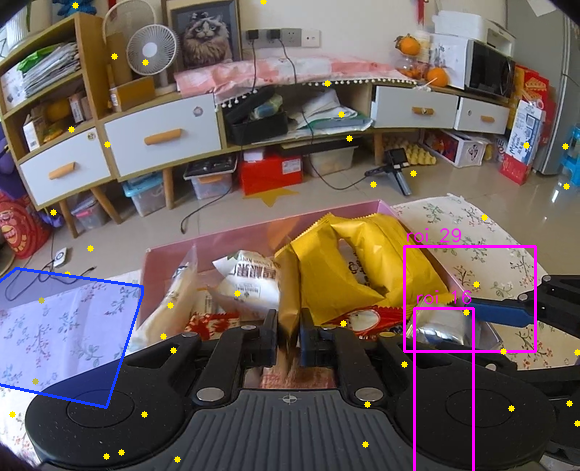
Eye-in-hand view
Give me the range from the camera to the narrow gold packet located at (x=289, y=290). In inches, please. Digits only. 5.6
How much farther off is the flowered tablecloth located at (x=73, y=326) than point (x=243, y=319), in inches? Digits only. 1.2
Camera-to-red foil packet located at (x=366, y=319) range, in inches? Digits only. 5.9
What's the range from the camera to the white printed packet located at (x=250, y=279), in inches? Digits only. 8.0
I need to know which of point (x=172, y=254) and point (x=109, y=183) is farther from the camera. point (x=109, y=183)
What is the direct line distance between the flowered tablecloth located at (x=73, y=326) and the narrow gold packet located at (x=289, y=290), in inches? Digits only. 10.0
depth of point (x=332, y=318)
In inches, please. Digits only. 6.7
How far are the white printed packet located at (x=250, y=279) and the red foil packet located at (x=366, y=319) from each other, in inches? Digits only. 3.7
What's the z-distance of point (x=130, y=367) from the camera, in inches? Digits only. 2.5
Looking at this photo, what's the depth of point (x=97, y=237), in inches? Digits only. 32.8
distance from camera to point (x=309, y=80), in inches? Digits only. 29.6
